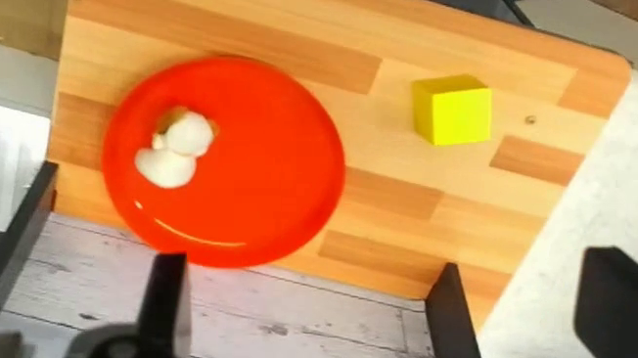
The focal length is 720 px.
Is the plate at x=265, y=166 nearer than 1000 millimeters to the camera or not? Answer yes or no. yes
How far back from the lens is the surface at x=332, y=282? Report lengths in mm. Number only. 630
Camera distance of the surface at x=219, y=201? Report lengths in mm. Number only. 574
